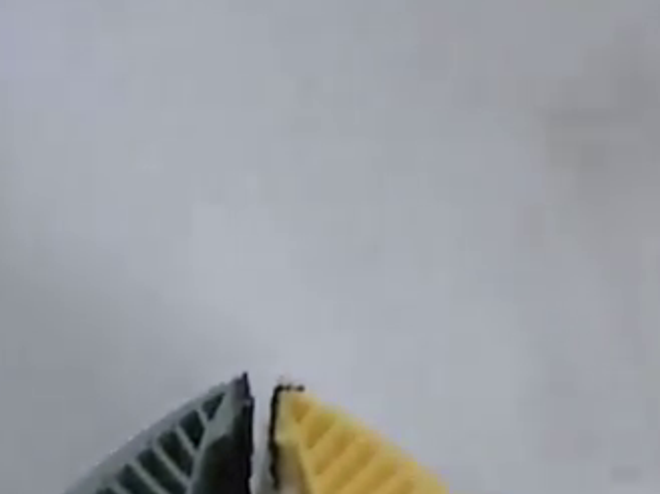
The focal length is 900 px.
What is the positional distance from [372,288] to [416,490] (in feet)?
0.307

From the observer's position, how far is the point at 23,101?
179mm

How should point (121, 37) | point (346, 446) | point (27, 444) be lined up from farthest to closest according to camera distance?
point (27, 444), point (121, 37), point (346, 446)

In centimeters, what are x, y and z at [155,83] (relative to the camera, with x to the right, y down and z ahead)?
(-3.4, -3.2, 17.9)

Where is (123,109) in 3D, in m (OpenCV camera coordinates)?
(-0.041, -0.027, 0.181)

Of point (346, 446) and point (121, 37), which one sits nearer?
point (346, 446)

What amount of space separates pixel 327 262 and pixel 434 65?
0.158ft

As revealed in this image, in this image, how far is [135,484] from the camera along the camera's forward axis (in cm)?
10.9

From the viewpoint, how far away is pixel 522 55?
17.8 centimetres

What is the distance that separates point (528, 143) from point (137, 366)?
0.101 metres

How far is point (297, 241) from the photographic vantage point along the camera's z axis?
0.641 feet

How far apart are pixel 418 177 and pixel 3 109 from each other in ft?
0.278

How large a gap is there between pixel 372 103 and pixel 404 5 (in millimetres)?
20

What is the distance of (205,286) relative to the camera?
0.200 m

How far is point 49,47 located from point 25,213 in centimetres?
3.7

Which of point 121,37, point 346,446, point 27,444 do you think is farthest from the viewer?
point 27,444

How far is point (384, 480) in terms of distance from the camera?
4.46 inches

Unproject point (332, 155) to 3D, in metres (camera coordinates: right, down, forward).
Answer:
(0.000, -0.019, 0.186)

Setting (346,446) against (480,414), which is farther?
(480,414)

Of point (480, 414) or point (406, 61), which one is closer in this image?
point (406, 61)

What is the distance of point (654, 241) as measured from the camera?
0.650 ft

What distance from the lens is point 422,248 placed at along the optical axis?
0.647 ft

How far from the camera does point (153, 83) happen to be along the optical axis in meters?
0.179
